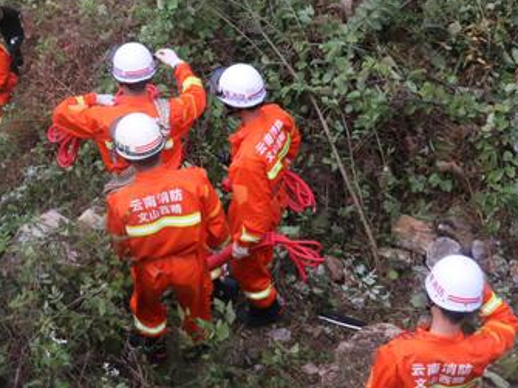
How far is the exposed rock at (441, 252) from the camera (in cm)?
511.7
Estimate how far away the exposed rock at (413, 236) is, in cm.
531.2
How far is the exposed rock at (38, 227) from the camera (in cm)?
461.7
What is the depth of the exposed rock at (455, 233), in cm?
529.7
